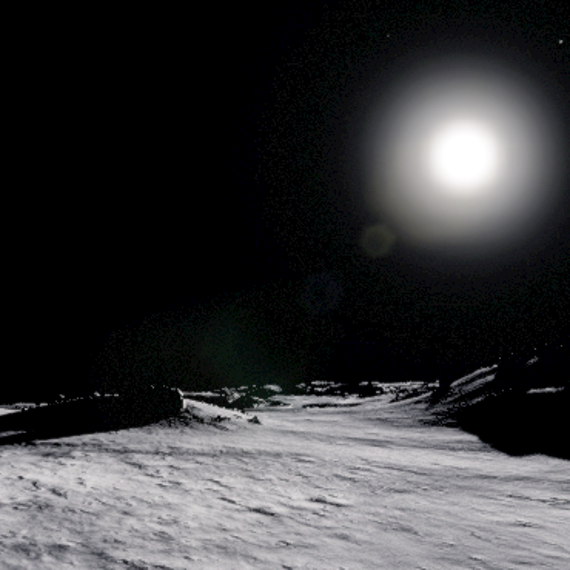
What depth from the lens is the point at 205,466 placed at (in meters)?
26.7

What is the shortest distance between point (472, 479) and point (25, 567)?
21996 mm

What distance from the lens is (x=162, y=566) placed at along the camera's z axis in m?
11.8

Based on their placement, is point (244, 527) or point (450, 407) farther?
point (450, 407)

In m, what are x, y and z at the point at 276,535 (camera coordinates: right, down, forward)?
(-0.07, 7.25, 14.57)

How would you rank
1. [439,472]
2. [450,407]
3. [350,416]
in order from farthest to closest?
[350,416]
[450,407]
[439,472]

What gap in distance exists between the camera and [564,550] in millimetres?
13843

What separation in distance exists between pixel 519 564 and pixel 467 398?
60230 millimetres

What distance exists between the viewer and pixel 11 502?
17.7 metres

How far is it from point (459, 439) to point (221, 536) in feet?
125

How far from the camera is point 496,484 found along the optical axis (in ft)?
81.5

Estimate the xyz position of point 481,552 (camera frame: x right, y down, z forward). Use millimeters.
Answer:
(5634, 7609, 13471)

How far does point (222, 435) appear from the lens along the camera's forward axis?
41836mm

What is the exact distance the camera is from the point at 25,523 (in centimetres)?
1517

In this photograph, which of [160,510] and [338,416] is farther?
[338,416]

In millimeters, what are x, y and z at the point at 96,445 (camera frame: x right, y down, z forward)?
(-11607, 10486, 34129)

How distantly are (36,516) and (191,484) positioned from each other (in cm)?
691

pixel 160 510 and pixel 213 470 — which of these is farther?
pixel 213 470

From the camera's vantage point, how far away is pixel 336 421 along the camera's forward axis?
65.3m

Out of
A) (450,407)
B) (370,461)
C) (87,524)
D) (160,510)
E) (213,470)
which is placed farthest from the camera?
(450,407)

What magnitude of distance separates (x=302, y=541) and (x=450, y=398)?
220 ft

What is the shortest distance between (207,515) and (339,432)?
122 ft

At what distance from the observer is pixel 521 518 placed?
1776 centimetres
